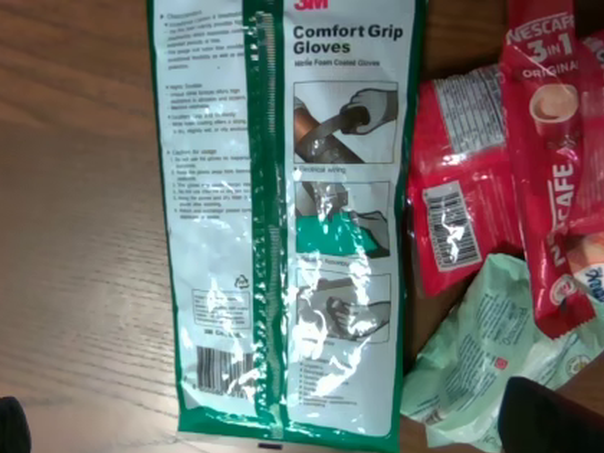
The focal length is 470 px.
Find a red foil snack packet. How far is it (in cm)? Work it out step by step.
Position in the image: (538, 63)
Edges: (512, 170), (581, 166)
Size in pixels = sqrt((581 - 512)^2 + (170 - 166)^2) = 69 px
Physical size ≈ 2.9 cm
Depth = focal length * physical size / size in pixels = 470 * 2.9 / 69 = 19.8 cm
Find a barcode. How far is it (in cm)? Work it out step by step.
Position in the image: (455, 249)
Edges: (438, 186), (460, 266)
Size in pixels = sqrt((460 - 438)^2 + (266 - 186)^2) = 83 px
Physical size ≈ 4.3 cm
Depth = focal length * physical size / size in pixels = 470 * 4.3 / 83 = 24.3 cm
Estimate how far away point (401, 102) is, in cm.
21.9
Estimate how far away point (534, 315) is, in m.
0.221
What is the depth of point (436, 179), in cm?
22.5
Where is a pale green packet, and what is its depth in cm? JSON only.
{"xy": [488, 345], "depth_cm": 23.1}
